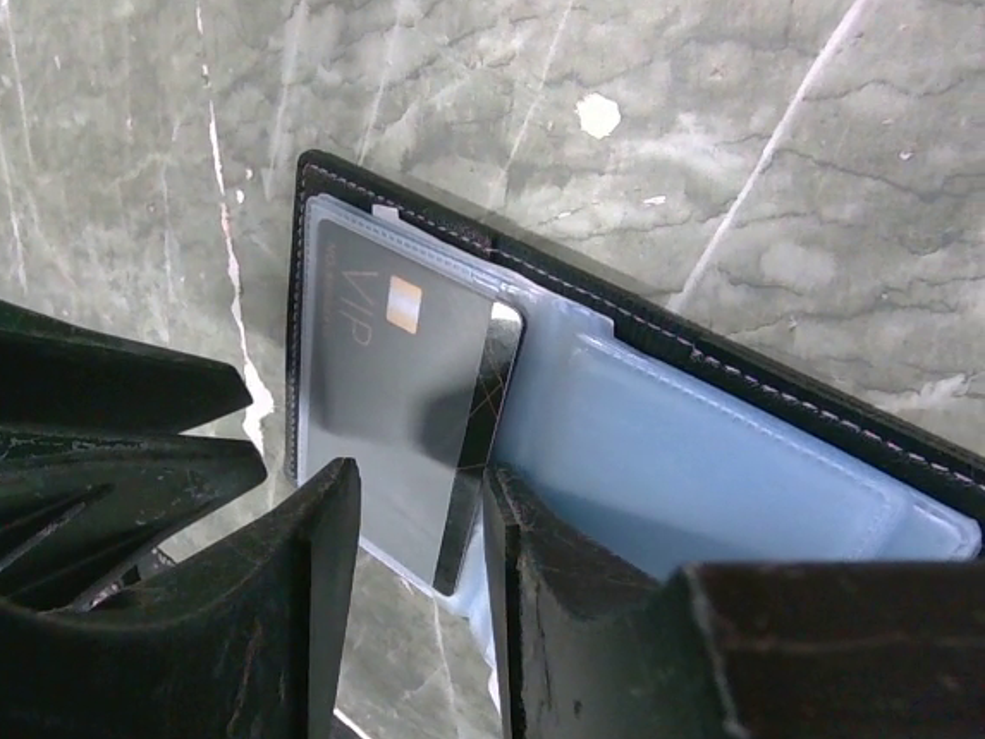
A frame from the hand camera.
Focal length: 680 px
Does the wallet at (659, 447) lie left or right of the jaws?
right
